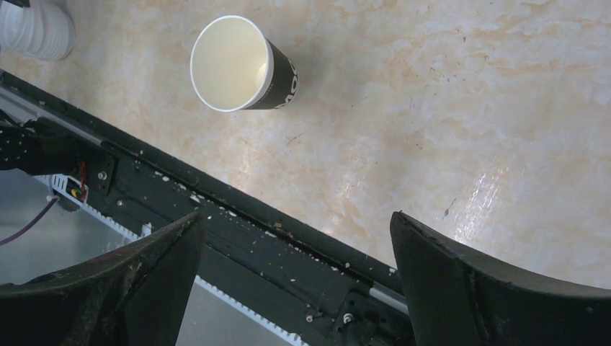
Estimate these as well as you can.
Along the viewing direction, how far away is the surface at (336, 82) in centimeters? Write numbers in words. Thirty-seven centimetres
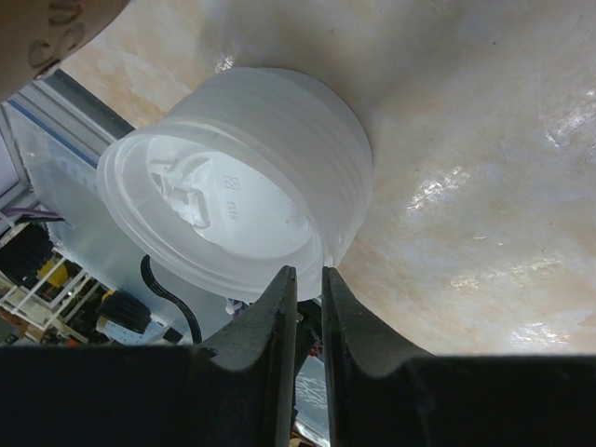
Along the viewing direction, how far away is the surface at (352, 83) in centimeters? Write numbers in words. Fifteen centimetres
